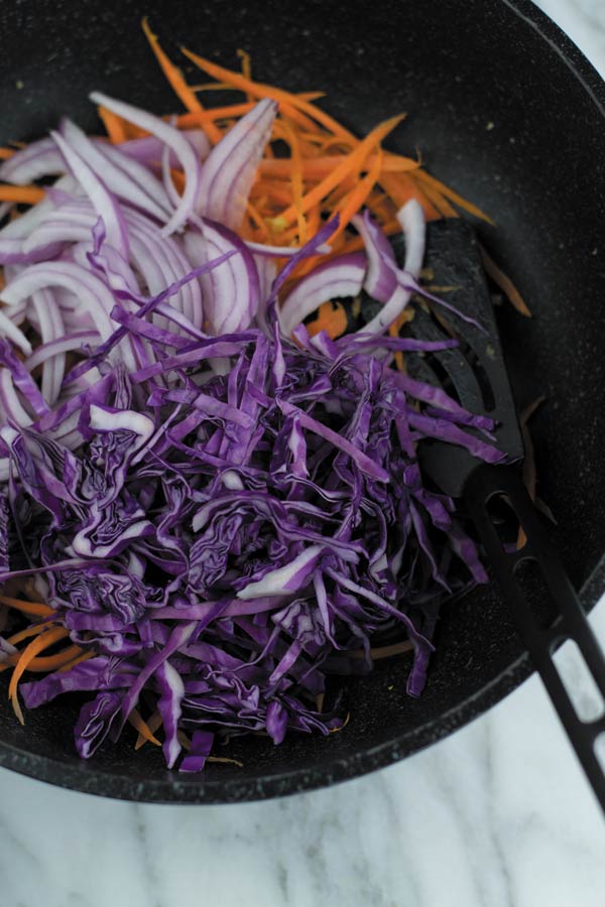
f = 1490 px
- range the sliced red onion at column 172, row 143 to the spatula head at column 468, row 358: 13 cm
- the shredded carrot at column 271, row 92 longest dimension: 7 cm
